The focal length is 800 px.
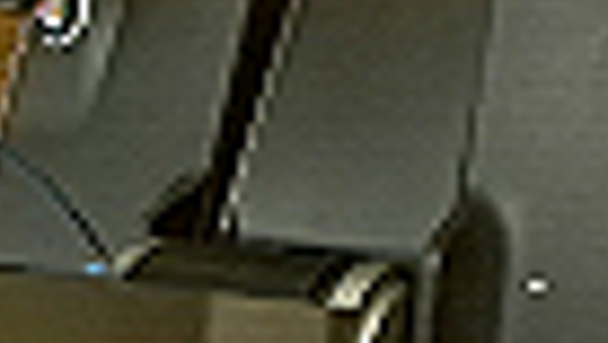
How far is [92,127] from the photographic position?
650mm

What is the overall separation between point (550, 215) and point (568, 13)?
128mm

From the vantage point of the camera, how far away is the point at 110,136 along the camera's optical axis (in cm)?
63.6

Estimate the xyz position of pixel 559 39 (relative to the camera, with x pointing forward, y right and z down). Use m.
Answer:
(0.470, 0.154, -0.080)

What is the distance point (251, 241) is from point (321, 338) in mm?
205

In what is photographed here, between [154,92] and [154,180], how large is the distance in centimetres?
7.3

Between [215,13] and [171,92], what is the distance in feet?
0.222

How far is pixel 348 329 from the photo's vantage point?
1.263 ft

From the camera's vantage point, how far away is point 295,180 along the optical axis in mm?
574

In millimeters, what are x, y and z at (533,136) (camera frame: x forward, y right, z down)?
(458, 135, -21)

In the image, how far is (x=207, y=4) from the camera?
628 mm

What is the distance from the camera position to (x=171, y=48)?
63.3 cm

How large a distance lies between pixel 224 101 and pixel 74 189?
140 millimetres

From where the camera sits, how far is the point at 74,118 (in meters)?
0.663

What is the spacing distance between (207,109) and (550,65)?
0.818 feet

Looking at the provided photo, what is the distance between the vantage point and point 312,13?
62.7 cm

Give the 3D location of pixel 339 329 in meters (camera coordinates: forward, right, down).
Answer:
(0.381, 0.017, 0.077)

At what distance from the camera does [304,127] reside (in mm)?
589
